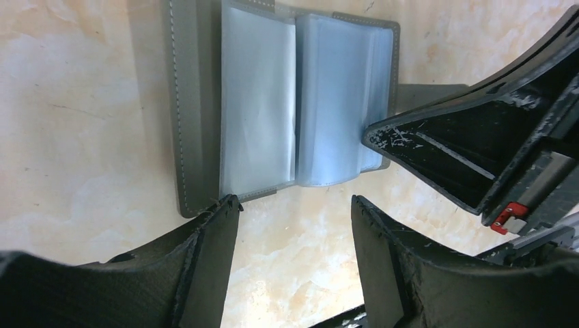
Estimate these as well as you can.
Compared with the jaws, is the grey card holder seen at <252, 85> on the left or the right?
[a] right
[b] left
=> b
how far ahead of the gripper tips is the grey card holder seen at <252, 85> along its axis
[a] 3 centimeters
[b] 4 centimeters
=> b
